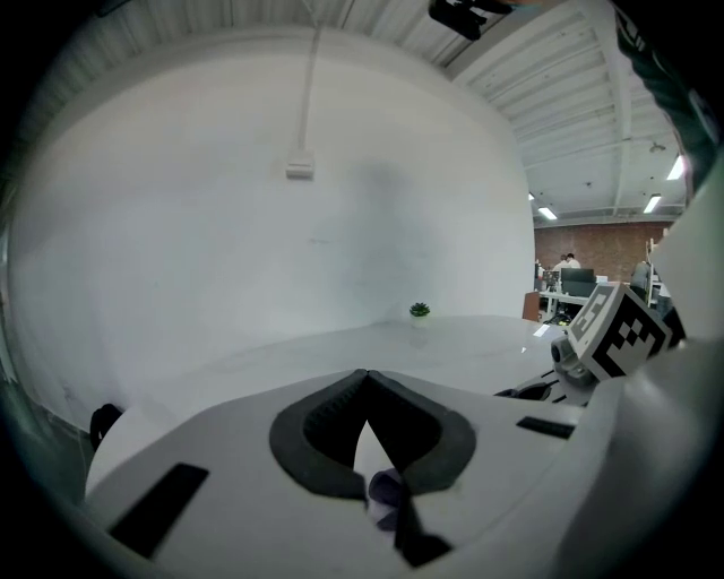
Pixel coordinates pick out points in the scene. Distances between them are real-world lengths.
distance from the spot at (251, 180) to the spot at (425, 278)? A rough figure will do.
~755 millimetres

Please give distance of the spot at (268, 206) from the spot at (381, 188). A rough figure will do.
Straight line: 413 millimetres.

Tell me the distance from the viewpoint to the spot at (405, 154). A rough figure will do.
About 628 millimetres.

